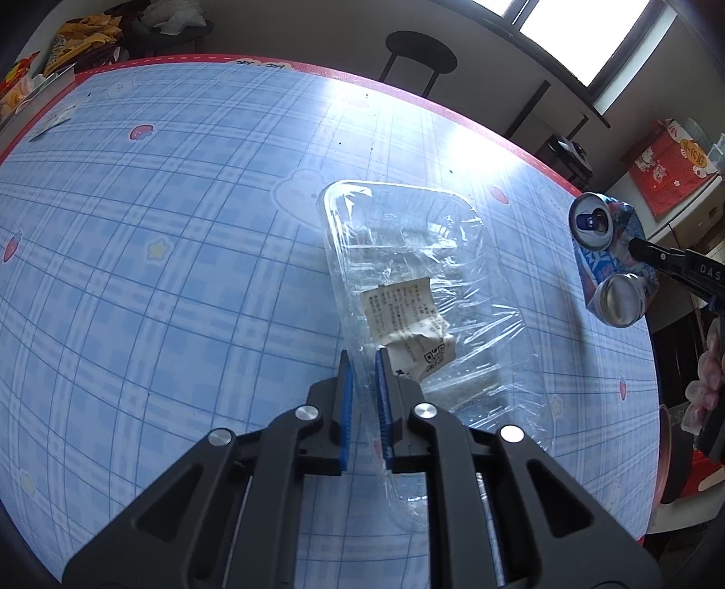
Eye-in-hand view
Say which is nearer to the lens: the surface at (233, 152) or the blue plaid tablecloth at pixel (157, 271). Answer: The blue plaid tablecloth at pixel (157, 271).
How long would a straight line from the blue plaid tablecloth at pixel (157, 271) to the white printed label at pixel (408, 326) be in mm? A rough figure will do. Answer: Roughly 137 mm.
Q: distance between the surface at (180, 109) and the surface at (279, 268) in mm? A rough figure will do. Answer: Roughly 213 mm.
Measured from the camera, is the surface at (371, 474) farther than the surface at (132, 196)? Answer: No.
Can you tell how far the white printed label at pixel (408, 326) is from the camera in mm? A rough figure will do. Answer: Roughly 137 mm.
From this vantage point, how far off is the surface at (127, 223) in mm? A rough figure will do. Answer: Roughly 126 mm.
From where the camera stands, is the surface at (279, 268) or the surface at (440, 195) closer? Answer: The surface at (279, 268).
